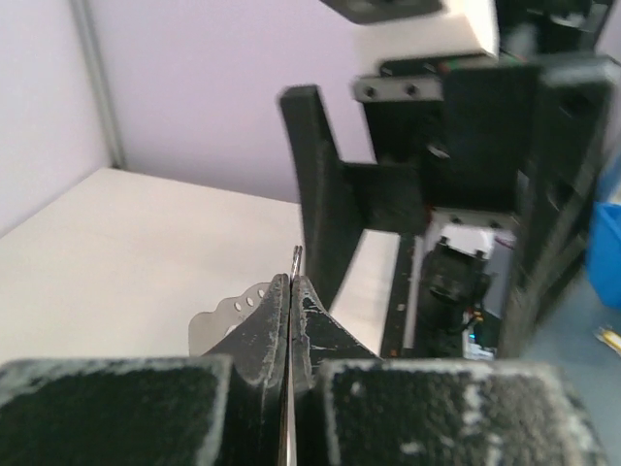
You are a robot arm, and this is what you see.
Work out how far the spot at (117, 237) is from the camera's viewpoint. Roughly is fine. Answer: I'd say 0.76 metres.
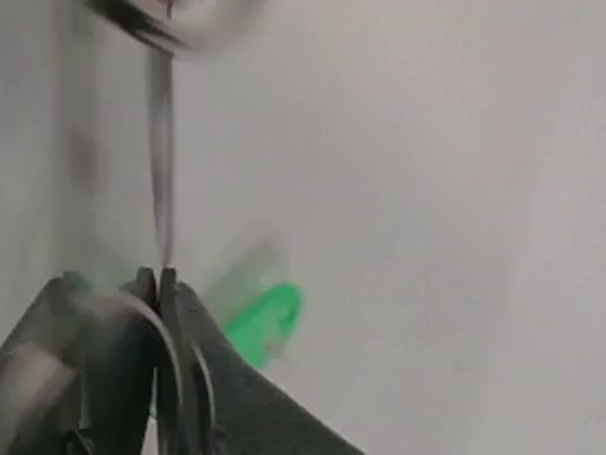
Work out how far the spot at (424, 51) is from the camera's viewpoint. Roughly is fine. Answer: I'd say 0.30 metres.
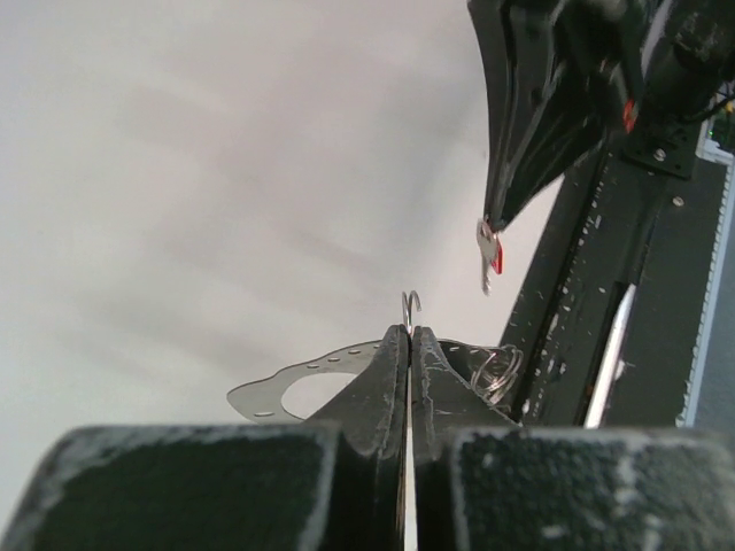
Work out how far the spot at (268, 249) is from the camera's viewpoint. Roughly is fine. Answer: I'd say 0.45 metres.
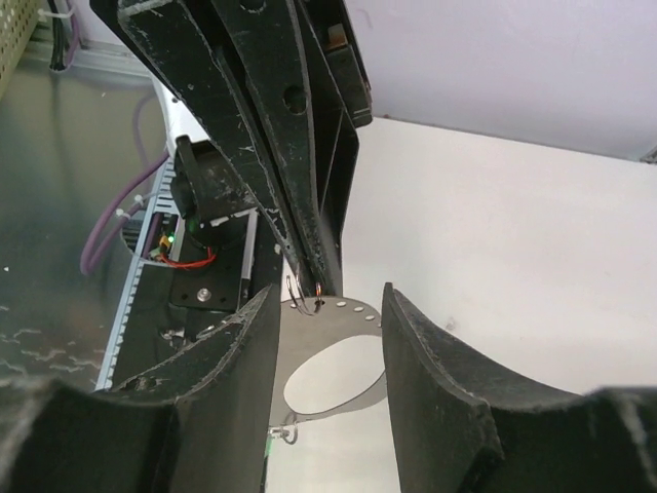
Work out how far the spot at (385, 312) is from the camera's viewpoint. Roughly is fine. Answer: I'd say 0.13 metres.
